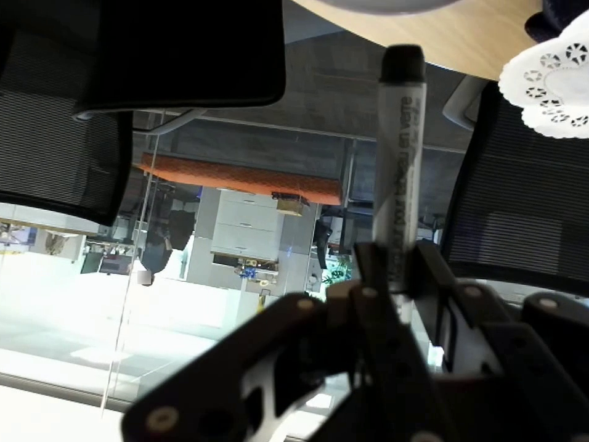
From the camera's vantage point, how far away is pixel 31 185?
133.2 centimetres

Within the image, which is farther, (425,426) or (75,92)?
(75,92)

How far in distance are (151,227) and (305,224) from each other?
1620 mm

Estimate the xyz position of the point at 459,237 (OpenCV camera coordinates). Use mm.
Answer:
(326, 32, 880)

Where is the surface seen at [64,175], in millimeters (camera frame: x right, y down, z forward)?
(-683, -134, 1376)

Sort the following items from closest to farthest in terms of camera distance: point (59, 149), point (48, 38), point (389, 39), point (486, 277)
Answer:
1. point (389, 39)
2. point (486, 277)
3. point (48, 38)
4. point (59, 149)

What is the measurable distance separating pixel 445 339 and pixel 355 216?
414.9 cm

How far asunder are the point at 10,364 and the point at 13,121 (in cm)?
340.2

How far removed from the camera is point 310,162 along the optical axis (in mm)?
3602

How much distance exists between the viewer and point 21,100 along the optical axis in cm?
125.9

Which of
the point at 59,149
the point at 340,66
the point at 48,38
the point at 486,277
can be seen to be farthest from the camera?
the point at 340,66

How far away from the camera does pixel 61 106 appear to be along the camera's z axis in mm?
1320

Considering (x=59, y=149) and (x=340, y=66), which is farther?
(x=340, y=66)

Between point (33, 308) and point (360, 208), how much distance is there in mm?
3149

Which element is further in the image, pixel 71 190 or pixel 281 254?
pixel 281 254

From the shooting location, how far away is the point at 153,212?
4.730 meters

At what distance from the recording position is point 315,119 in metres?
3.121

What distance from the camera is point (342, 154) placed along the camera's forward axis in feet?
11.633

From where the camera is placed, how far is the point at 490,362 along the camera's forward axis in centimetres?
9.4

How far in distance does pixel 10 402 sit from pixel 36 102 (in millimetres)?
2945

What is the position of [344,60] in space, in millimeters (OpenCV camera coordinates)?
(234, -746, 2091)

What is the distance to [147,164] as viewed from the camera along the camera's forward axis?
3.849 m

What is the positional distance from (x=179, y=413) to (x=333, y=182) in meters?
3.473
